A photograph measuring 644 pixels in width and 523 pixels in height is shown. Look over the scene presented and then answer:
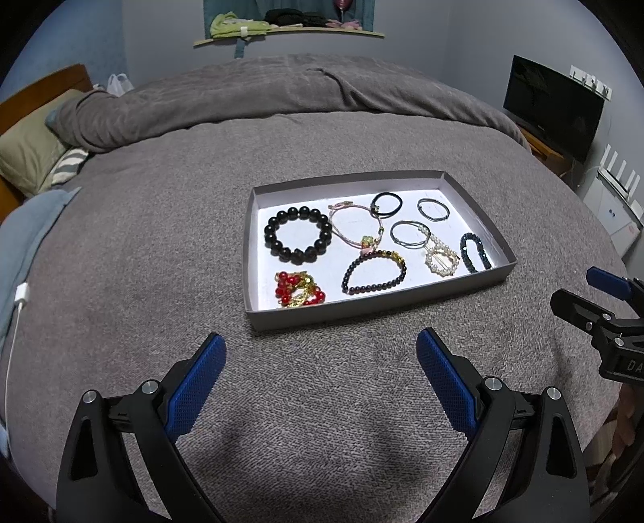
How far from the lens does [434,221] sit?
30.6 centimetres

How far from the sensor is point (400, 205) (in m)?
0.324

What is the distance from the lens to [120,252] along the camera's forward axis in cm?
27.8

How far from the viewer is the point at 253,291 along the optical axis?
229 mm

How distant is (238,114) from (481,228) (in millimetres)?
658

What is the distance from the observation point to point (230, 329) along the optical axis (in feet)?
0.716

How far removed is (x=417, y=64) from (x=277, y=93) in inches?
81.43

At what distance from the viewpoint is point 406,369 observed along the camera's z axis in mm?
188

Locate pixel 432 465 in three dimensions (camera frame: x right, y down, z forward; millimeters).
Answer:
(84, 153, 129)

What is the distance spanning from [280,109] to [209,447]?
2.397 feet

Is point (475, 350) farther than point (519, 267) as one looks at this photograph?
No

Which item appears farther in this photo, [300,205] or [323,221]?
[300,205]

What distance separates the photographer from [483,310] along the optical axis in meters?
0.219

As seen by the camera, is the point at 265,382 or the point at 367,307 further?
the point at 367,307

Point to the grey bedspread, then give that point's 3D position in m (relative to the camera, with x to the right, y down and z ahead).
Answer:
(161,241), at (-0.220, -0.033, 0.288)

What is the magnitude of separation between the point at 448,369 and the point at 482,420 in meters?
0.025

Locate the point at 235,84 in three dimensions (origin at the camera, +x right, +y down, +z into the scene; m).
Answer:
(-0.268, -0.563, 0.583)

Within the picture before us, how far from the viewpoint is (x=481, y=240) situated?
279 millimetres

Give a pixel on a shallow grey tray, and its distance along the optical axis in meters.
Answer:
(370, 309), 0.212 meters
